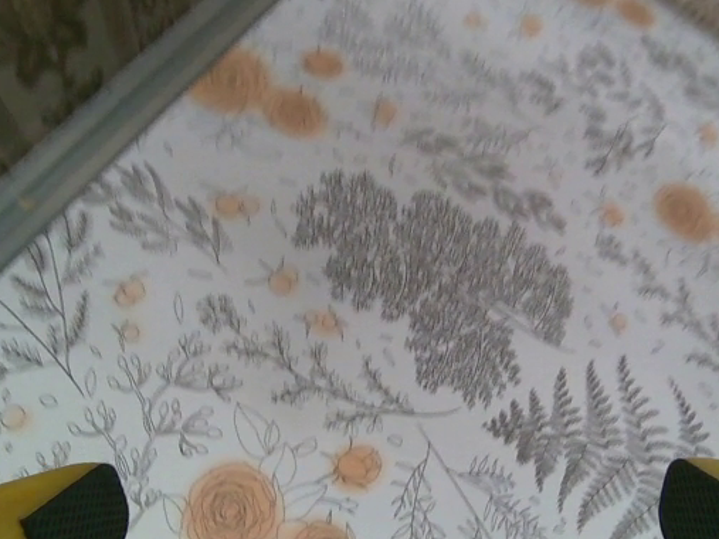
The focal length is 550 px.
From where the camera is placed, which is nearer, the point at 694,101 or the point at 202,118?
the point at 202,118

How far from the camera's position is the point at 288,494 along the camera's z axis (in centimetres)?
23.5

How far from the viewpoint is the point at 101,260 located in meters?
0.258

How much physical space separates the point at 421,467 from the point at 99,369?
0.487 ft

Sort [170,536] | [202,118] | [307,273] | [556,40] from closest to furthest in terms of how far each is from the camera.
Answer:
1. [170,536]
2. [307,273]
3. [202,118]
4. [556,40]

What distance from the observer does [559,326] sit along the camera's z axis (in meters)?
0.287

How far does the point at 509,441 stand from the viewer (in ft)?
0.852

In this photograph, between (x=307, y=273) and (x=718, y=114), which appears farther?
(x=718, y=114)

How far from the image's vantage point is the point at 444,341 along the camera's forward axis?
0.273 m

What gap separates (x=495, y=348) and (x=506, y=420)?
0.118 ft

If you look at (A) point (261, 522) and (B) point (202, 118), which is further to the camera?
(B) point (202, 118)

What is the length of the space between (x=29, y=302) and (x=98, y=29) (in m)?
0.161

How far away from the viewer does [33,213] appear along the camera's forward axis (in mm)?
258

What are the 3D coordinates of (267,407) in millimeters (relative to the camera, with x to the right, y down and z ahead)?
(-41, 62, 247)

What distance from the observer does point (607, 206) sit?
1.057 ft

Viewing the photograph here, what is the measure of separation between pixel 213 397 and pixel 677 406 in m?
0.236

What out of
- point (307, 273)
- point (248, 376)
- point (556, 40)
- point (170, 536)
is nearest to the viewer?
point (170, 536)

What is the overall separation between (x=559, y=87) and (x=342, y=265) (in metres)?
0.192

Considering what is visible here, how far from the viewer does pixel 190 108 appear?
0.968 ft

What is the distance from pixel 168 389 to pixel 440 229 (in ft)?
0.513

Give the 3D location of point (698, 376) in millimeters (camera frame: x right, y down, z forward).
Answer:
(185, 58, 291)

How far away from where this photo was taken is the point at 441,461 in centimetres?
25.1

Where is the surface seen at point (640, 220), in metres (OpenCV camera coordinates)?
(0.167, -0.029, 0.322)
